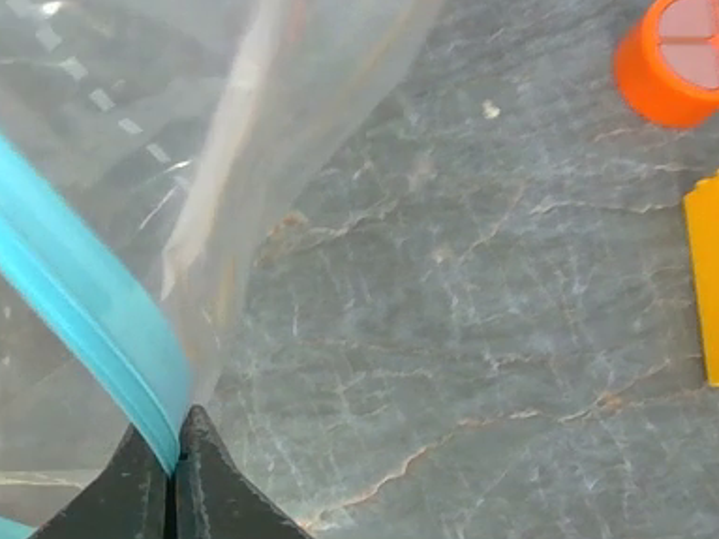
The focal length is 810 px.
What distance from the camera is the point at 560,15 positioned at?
47.5cm

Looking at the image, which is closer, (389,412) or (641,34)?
(389,412)

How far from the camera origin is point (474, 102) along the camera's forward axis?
451 millimetres

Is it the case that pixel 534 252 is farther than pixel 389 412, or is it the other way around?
pixel 534 252

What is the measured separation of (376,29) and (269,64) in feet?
0.197

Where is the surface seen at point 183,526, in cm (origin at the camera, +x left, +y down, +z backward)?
(1.9, 2.9, -8.7)

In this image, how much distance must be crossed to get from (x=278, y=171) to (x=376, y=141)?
53 millimetres

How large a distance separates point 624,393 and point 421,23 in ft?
0.708

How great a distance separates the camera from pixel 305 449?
1.264ft

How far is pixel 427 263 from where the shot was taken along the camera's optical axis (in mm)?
422

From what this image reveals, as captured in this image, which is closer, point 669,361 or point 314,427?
point 314,427

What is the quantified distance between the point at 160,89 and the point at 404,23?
135mm

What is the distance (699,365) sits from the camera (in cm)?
43.5

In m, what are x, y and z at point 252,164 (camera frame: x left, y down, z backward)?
(0.056, -0.054, -0.422)

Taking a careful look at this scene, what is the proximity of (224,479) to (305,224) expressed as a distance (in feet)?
1.038

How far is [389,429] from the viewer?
39.6 cm

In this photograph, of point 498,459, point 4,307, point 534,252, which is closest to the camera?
point 4,307

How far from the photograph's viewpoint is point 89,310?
0.368 ft

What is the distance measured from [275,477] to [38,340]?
132mm

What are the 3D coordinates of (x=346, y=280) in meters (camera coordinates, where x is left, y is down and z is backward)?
(0.008, 0.006, -0.412)

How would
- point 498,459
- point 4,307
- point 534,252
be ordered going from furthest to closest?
point 534,252, point 498,459, point 4,307

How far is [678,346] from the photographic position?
1.431 feet

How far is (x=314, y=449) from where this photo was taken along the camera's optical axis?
386 millimetres
